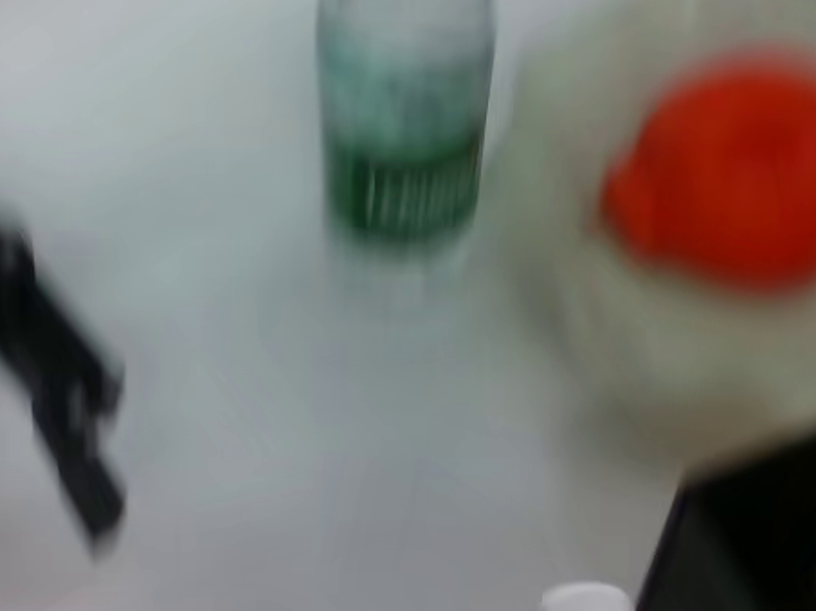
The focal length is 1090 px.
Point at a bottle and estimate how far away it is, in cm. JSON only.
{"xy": [406, 72], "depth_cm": 34.5}
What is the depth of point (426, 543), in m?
0.358
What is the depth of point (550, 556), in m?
0.354
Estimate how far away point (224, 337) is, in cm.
41.4
